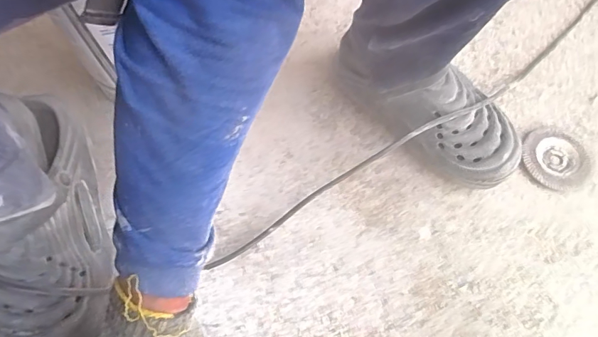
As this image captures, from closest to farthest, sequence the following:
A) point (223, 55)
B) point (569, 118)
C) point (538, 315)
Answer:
point (223, 55) < point (538, 315) < point (569, 118)

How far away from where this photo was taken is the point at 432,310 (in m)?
0.462

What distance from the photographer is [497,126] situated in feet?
1.651

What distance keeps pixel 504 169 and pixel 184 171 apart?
1.212 ft

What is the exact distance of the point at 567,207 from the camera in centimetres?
50.6

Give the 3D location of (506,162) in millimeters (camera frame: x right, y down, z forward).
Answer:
(252, -8, 484)

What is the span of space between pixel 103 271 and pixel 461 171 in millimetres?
421

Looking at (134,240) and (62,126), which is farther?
(62,126)

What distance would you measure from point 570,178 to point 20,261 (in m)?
0.626

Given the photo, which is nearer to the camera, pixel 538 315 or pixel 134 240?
pixel 134 240

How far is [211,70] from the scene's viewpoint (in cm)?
27.7

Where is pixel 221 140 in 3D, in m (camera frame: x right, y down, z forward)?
(-0.051, -0.018, 0.299)

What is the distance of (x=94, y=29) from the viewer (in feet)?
1.637

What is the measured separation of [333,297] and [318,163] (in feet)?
0.586

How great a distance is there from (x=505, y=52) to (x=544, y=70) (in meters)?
0.066

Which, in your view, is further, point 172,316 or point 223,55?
point 172,316

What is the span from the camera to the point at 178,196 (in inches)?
11.99

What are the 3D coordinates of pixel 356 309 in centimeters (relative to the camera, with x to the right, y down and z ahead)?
(6.7, 16.1, 47.4)

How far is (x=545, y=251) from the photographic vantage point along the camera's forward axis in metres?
0.479

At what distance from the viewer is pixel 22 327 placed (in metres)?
0.450

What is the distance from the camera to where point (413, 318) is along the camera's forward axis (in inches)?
18.18

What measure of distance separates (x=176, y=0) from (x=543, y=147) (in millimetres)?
498

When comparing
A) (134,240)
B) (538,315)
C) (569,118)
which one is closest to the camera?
(134,240)
